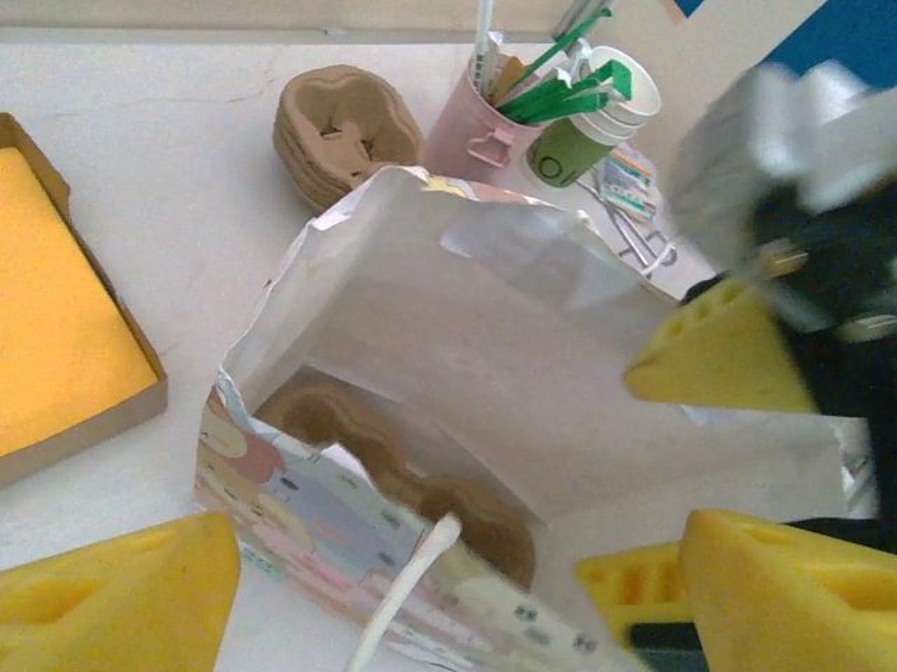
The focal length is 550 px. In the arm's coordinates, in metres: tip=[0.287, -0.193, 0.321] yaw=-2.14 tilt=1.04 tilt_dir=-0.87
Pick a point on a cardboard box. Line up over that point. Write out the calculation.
Cardboard box: at (56, 322)
Going straight down, the gripper lands at: (239, 618)
Offset right in the image ≈ -0.140 m
Offset up in the image ≈ 0.160 m
Image right, in the arm's axes = (cos(yaw), sin(yaw)) = (cos(-2.14), sin(-2.14)) = (-0.539, -0.842)
Image up, in the arm's axes = (-sin(yaw), cos(yaw)) = (0.842, -0.539)
Move = offset right × image right + offset up × image up = -0.140 × (-0.539, -0.842) + 0.160 × (0.842, -0.539) = (0.210, 0.032) m
Target = tip + move = (0.287, -0.193) + (0.210, 0.032) = (0.497, -0.161) m
Distance to move = √(0.210² + 0.032²) = 0.212 m
Lined up before moving (within 0.02 m)? 0.212 ≥ 0.02, so no
